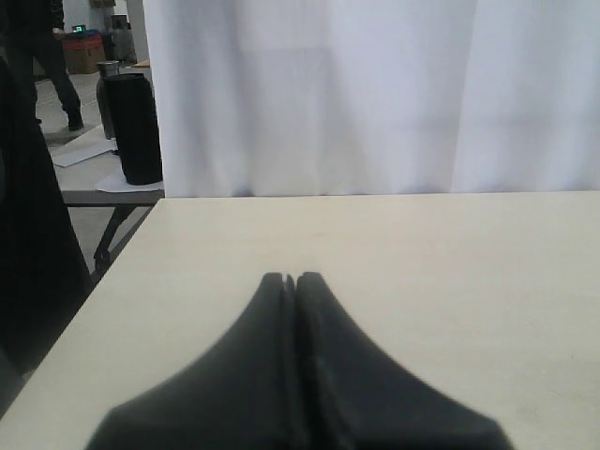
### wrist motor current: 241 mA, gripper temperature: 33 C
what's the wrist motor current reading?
241 mA

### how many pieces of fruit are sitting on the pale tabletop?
there aren't any fruit on it.

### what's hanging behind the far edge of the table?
a white curtain or sheet

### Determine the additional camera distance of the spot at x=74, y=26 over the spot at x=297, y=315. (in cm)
Depth difference is 342.8 centimetres.

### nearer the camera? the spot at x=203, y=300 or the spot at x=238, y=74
Going with the spot at x=203, y=300.

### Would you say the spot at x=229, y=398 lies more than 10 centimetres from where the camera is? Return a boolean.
false

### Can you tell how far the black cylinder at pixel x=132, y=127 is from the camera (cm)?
I'd estimate 68.7 centimetres.

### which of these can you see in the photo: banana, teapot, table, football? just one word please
table

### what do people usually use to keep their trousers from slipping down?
a belt

